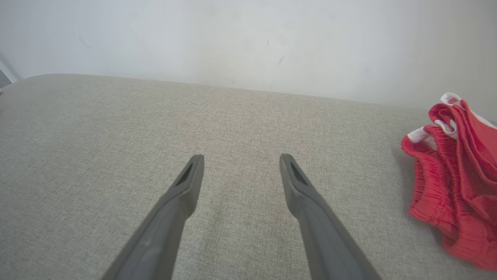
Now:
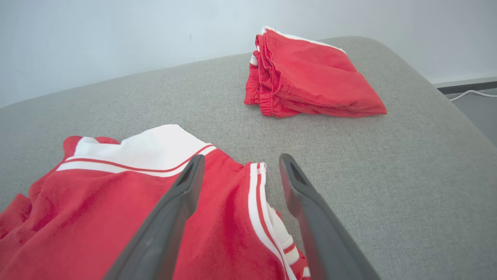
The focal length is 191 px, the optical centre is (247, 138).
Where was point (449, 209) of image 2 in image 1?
out of view
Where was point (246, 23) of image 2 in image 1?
[358, 61]
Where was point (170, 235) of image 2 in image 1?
on the gripper
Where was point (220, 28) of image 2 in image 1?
[322, 58]
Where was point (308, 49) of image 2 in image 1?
out of view
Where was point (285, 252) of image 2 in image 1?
out of view
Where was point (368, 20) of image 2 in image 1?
out of view
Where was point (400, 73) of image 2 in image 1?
out of view
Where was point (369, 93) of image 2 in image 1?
out of view
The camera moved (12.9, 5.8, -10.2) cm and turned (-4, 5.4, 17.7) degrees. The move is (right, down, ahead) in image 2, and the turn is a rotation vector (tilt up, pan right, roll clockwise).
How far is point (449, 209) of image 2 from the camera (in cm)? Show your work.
In image 1: out of view, so can't triangulate
Estimated depth: about 16.6 cm
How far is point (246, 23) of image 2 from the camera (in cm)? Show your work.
In image 1: (358, 61)
Lens distortion: small
With the camera's turn undone = (358, 61) rotated by (4, -5.4, -17.7) degrees = (309, 21)
Disparity in x = 309 - 246 = 63 px
Pixels from centre = 309 - 247 = 62 px
Depth = (focal length * move right - pixels from centre * move ahead) / disparity = (191 * 12.9 - 62 * (-10.2)) / 63 = (2463.9 - (-632.4)) / 63 = 3096.3 / 63 = 49.1 cm
